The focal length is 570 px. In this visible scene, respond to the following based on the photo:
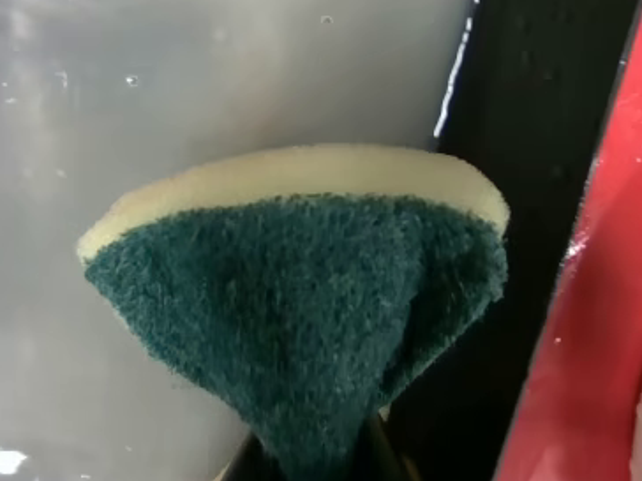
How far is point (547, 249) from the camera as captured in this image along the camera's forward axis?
0.086 m

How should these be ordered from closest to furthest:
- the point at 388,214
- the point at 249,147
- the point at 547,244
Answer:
the point at 388,214 < the point at 547,244 < the point at 249,147

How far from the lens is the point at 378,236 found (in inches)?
2.54

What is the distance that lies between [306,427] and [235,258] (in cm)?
2.3

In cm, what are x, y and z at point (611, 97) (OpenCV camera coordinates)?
(4.1, -2.0, 8.1)

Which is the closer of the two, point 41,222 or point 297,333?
point 297,333

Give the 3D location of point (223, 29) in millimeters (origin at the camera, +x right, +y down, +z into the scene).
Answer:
(-18, -39, 105)

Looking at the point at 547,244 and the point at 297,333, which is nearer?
the point at 297,333

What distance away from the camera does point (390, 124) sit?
0.382ft

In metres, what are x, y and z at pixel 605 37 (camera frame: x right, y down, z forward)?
(0.042, -0.030, 0.084)

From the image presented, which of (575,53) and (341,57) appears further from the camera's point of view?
(341,57)

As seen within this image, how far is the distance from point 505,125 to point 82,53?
76 mm

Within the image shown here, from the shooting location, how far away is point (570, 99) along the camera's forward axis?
88 millimetres

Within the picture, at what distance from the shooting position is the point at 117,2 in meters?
0.099

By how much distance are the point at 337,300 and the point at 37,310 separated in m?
0.070

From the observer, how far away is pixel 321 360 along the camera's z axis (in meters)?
0.068

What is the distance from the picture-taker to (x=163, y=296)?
0.068 m

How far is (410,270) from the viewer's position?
67mm

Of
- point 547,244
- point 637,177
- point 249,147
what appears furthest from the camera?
point 637,177

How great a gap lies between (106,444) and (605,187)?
0.407 feet

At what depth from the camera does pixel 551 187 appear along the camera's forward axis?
8.8 cm

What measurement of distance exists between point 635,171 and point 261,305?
109 mm

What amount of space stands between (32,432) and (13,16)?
0.256 ft
